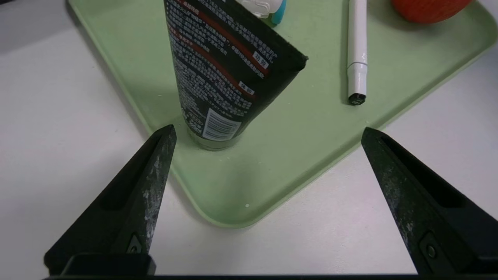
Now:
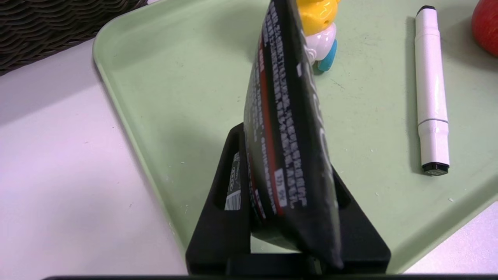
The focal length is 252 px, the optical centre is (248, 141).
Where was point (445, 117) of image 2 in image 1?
[365, 61]
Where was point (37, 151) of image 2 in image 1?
[21, 86]
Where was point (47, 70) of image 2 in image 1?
[17, 12]
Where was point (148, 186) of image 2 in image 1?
[131, 115]
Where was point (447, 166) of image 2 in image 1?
[364, 96]
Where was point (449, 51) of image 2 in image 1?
[375, 13]
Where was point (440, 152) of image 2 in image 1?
[361, 86]
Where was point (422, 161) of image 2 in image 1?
[348, 94]
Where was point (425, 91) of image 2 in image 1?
[352, 42]
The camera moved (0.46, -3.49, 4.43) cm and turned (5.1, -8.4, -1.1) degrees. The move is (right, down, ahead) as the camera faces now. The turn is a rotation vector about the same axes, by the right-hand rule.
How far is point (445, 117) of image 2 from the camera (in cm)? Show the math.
Same point in image 1: (365, 61)
Lens distortion: small
With the camera's turn undone = (365, 61) rotated by (-5.1, 8.4, 1.1) degrees = (411, 82)
Disparity in y = 82 - 117 = -35 px
Pixels from centre = 82 - 141 = -59 px
Depth = (focal length × move down - pixels from centre × move ahead) / disparity = (252 × (-3.49) - (-59) × 4.43) / (-35) = (-879.48 - (-261.37)) / (-35) = -618.11 / (-35) = 17.7 cm
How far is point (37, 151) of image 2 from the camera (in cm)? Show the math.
Same point in image 1: (21, 86)
Lens distortion: small
With the camera's turn undone = (21, 86) rotated by (-5.1, 8.4, 1.1) degrees = (84, 110)
Disparity in x = 84 - 37 = 47 px
Pixels from centre = 84 - 248 = -164 px
Depth = (focal length × move right - pixels from centre × move ahead) / disparity = (252 × 0.46 - (-164) × 4.43) / 47 = (115.92 - (-726.52)) / 47 = 842.44 / 47 = 17.9 cm
